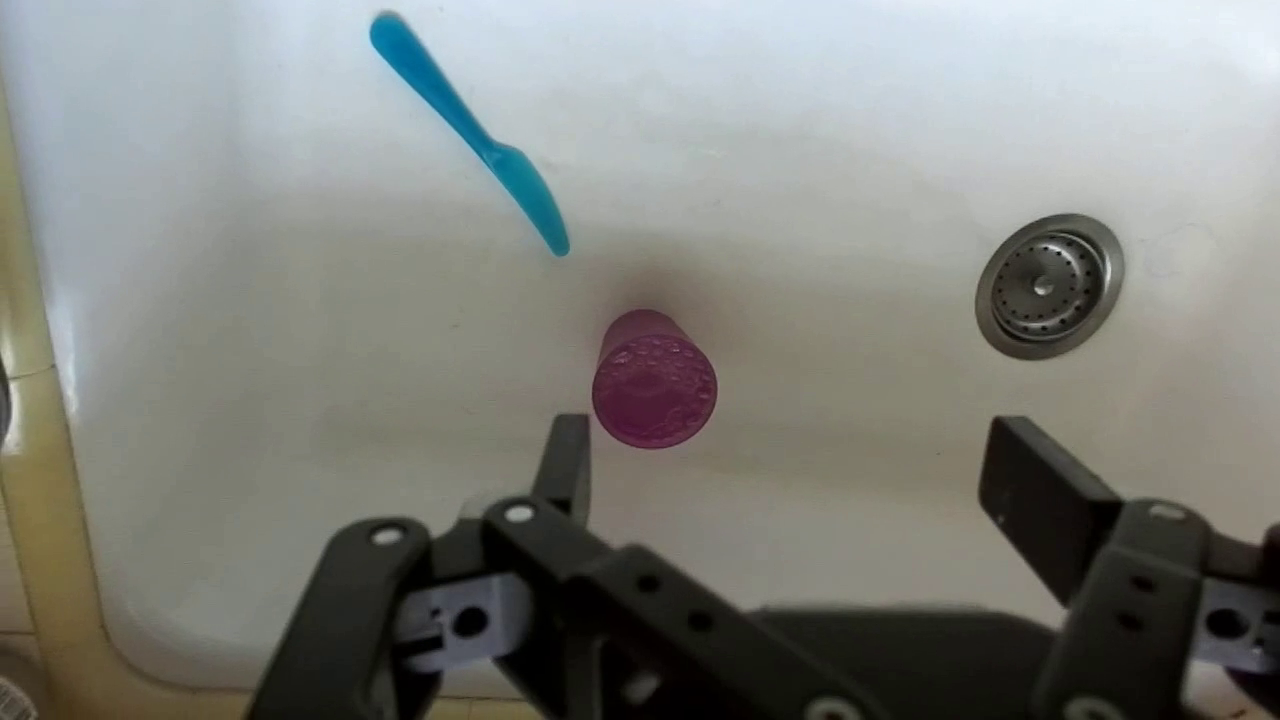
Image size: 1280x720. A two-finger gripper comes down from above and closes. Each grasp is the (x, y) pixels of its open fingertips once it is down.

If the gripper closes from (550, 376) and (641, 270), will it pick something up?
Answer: No

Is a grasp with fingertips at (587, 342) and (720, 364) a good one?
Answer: Yes

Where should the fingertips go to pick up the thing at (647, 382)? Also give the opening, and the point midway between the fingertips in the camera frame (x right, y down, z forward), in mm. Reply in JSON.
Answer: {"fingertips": [[582, 389], [719, 357]], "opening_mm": 90, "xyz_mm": [3, 7, 469]}

